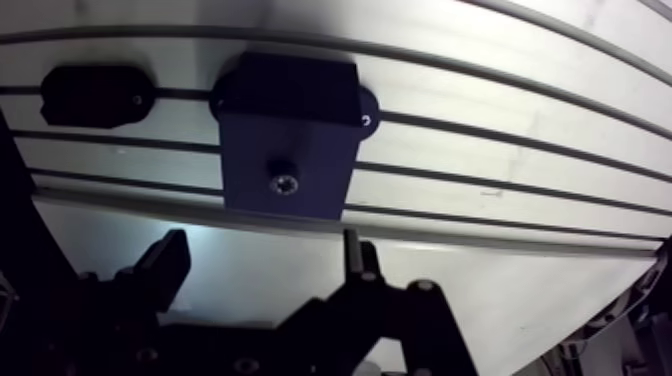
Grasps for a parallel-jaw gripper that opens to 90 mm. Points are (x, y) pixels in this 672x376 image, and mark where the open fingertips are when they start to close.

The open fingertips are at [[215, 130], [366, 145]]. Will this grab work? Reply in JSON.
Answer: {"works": true}

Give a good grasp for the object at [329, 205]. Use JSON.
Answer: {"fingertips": [[216, 139], [363, 156]]}

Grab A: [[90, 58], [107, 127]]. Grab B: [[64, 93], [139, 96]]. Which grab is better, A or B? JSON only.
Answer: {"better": "A", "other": "too_narrow"}

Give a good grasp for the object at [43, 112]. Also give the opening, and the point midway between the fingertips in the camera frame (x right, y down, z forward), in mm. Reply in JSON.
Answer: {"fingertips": [[86, 47], [108, 135]], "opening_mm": 81, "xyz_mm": [-178, -79, 243]}

